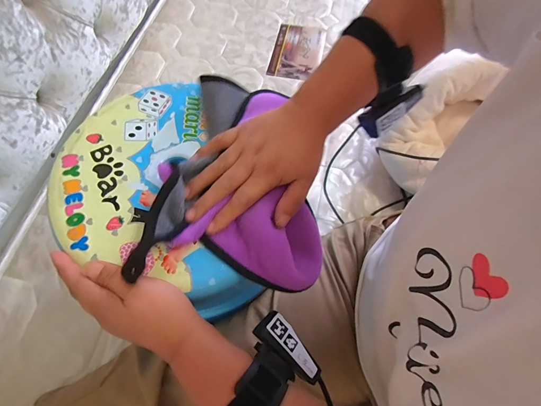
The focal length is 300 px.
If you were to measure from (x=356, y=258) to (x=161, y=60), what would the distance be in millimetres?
681

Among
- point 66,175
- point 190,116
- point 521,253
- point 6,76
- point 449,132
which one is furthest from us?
point 449,132

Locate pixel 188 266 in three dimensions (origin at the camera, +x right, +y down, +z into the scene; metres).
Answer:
(-0.079, 0.061, 0.286)

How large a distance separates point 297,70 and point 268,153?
1.761 ft

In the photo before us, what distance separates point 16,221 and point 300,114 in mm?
700

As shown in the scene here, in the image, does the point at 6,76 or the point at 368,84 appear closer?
the point at 368,84

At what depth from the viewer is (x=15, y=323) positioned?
497mm

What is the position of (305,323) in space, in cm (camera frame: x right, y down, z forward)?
(4.2, 14.7, 36.7)

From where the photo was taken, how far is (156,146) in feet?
1.114

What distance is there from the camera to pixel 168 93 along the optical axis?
0.371m

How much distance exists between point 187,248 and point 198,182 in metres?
0.067

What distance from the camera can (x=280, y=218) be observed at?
0.294 m

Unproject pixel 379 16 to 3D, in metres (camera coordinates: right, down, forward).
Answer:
(0.098, -0.167, 0.269)

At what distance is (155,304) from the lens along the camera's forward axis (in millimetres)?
252

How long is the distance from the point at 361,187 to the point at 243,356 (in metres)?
0.450

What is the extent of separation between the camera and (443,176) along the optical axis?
217 millimetres

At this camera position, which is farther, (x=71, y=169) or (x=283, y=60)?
(x=283, y=60)

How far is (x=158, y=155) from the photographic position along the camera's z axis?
0.334 m

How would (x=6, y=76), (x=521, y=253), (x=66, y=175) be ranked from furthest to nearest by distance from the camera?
(x=6, y=76)
(x=66, y=175)
(x=521, y=253)

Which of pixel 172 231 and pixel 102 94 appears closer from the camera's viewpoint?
pixel 172 231

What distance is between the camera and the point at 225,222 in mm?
292

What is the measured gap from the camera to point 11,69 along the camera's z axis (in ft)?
1.477

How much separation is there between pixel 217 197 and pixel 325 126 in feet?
0.417
